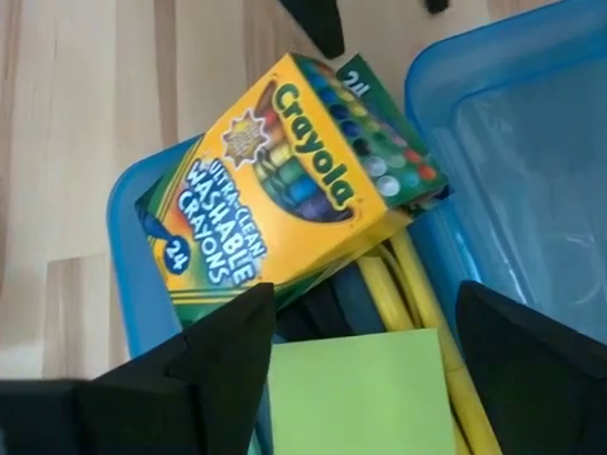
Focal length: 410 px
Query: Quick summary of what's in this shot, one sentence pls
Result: A dark gripper is over a blue bin holding a Crayola crayon box, a bright green square item and some yellow items, with another blue bin to the right.
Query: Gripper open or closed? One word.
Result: Open
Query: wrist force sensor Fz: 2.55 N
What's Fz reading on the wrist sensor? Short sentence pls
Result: The wrist force sensor reads 2.55 N on Fz.
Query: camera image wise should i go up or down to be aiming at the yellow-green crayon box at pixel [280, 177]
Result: up
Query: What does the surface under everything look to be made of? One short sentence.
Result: It looks like wood.
